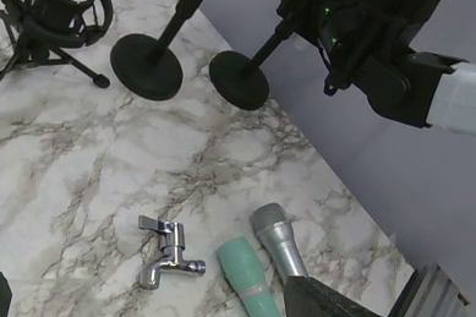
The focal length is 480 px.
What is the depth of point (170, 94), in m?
0.68
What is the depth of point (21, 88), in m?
0.57
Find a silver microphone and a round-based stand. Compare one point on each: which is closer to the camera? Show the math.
Silver microphone: at (273, 229), depth ≈ 62.4 cm
Round-based stand: at (246, 93), depth ≈ 75.9 cm
Depths: 62.4 < 75.9
Closer to the camera: silver microphone
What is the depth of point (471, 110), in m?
0.43
